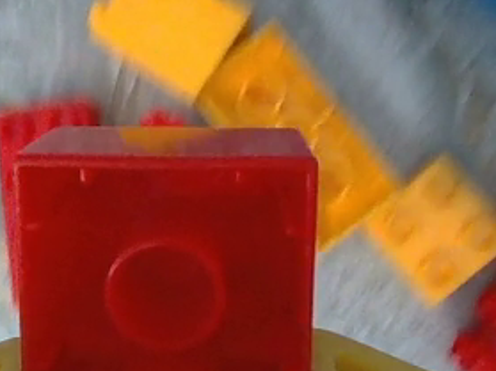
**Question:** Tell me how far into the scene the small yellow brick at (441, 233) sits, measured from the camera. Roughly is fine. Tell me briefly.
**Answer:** Measured from the camera, the small yellow brick at (441, 233) is 8 in away.

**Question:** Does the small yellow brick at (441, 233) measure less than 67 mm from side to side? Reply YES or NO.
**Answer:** YES

